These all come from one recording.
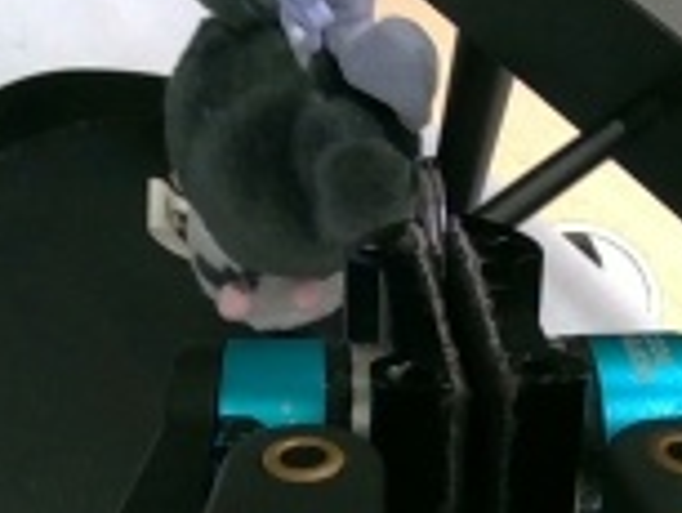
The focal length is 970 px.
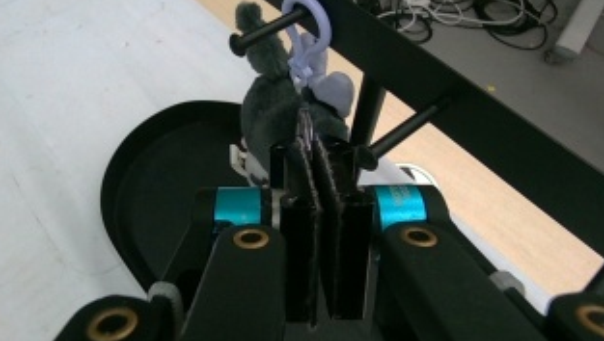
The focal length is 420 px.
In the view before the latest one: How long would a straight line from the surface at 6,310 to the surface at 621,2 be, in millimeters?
239 millimeters.
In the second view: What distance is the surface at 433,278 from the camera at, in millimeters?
63 millimeters.
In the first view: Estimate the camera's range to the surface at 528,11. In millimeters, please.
140 millimeters.
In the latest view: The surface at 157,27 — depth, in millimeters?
418 millimeters.
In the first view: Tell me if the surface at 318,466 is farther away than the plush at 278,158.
No.
